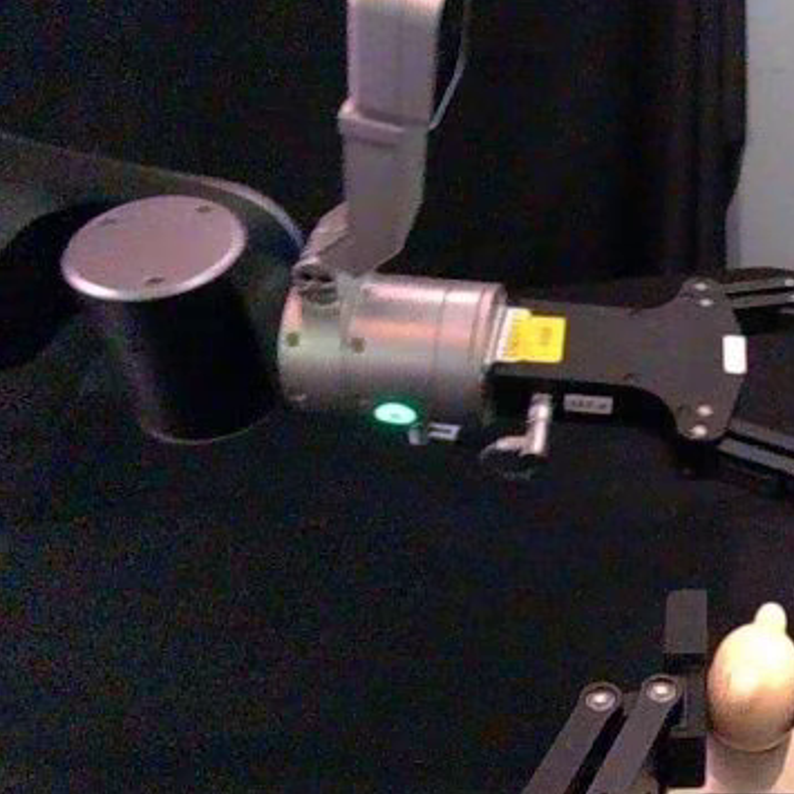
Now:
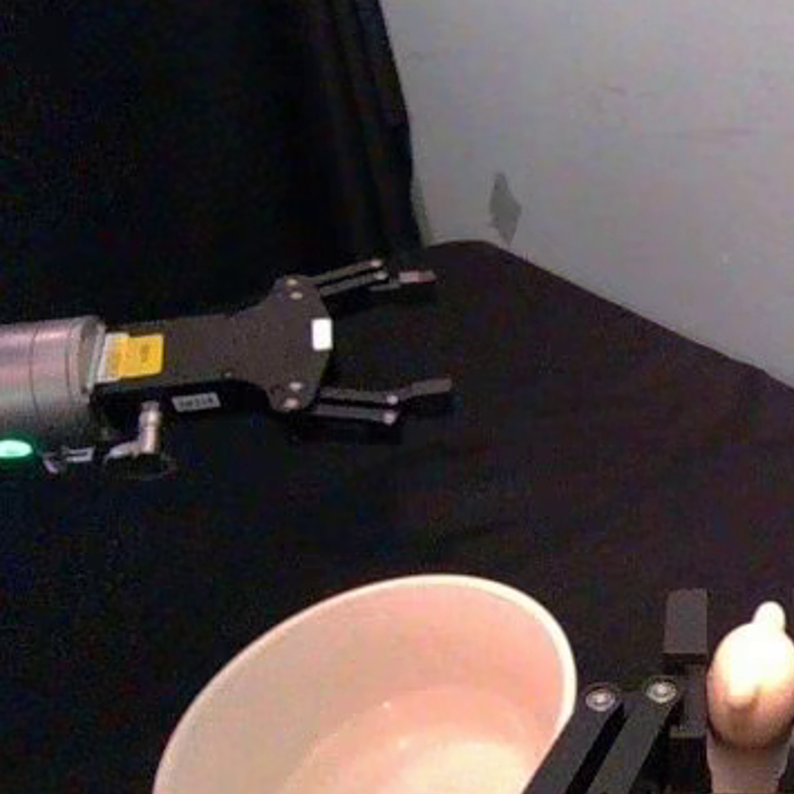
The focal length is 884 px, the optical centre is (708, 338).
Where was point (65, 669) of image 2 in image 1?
[386, 664]
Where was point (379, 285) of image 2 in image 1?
[790, 308]
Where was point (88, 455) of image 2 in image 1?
[452, 433]
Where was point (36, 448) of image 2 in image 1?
[420, 418]
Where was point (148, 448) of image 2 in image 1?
[537, 448]
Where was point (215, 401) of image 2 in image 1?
[608, 408]
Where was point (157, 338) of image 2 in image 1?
[559, 323]
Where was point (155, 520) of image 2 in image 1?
[477, 509]
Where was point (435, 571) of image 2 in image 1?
hidden
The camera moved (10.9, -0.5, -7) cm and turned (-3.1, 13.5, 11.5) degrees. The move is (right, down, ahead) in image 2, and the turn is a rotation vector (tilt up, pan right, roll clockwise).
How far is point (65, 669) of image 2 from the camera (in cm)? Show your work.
In image 1: (386, 664)
Lens distortion: too large to triangulate
Depth ≈ 40.2 cm
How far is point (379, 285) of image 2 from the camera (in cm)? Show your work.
In image 1: (790, 308)
Lens distortion: small
Without the rotation = (790, 308) rotated by (3.1, -13.5, -11.5) degrees = (569, 265)
Parallax in x = 569 - 379 = 190 px
Pixels from centre = 569 - 708 = -139 px
Depth = (focal length * move right - pixels from centre * move ahead) / parallax = (884 * 10.9 - (-139) * (-7)) / 190 = (9635.6 - 973) / 190 = 8662.6 / 190 = 45.6 cm
